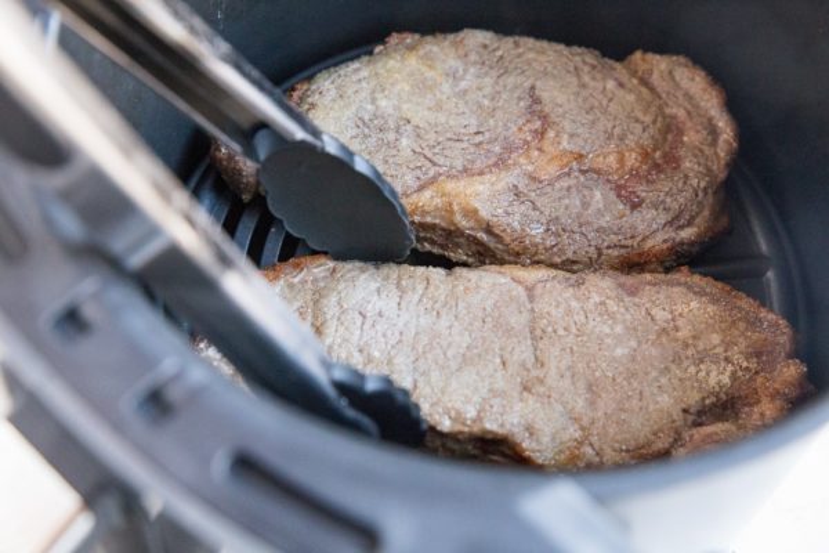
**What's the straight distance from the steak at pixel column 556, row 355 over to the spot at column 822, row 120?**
approximately 0.138 metres

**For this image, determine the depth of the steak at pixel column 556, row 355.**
approximately 0.427 metres

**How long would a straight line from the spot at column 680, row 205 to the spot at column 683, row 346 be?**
approximately 0.058 metres

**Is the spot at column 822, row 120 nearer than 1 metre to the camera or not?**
yes

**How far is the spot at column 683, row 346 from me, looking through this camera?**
approximately 0.431 metres

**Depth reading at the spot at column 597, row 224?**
approximately 0.460 metres

